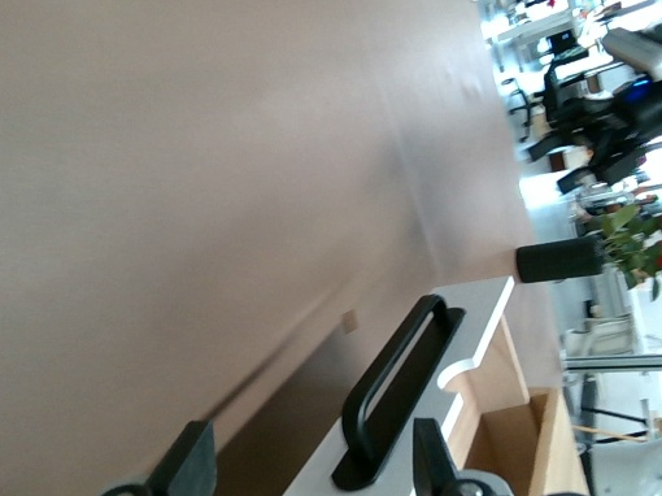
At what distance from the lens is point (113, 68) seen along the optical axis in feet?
1.203

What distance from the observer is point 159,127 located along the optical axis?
1.289 ft

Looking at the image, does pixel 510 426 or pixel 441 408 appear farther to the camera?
pixel 510 426

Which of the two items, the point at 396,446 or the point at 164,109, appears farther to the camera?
the point at 164,109

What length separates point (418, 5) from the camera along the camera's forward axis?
94.1 cm

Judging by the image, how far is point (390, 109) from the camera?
0.756m

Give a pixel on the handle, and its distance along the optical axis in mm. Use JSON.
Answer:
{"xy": [395, 387], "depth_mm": 339}

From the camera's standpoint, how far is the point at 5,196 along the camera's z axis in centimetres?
29.4

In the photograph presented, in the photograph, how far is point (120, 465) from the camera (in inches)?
12.76

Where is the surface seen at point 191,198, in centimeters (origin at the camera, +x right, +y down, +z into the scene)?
(-11.2, -4.0, 40.8)

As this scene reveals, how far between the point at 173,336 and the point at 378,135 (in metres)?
0.443

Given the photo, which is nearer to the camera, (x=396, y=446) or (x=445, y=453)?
(x=445, y=453)

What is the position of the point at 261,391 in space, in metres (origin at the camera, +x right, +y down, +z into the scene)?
(-0.060, 0.125, 0.440)

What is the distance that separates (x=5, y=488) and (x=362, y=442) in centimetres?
19.2

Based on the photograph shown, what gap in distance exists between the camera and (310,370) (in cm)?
50.2

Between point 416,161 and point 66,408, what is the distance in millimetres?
632

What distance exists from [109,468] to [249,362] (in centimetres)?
14.1

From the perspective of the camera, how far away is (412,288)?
28.59 inches
